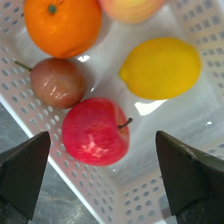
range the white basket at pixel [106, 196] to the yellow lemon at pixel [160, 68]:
0.18 m.
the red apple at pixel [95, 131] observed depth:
0.18 m.
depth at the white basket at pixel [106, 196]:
0.24 m.
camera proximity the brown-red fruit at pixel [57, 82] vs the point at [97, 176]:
The brown-red fruit at pixel [57, 82].
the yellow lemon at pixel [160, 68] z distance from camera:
0.19 m.
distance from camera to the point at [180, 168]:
0.10 m.
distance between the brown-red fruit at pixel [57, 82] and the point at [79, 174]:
0.11 m.
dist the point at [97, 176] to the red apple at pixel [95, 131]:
0.10 m.
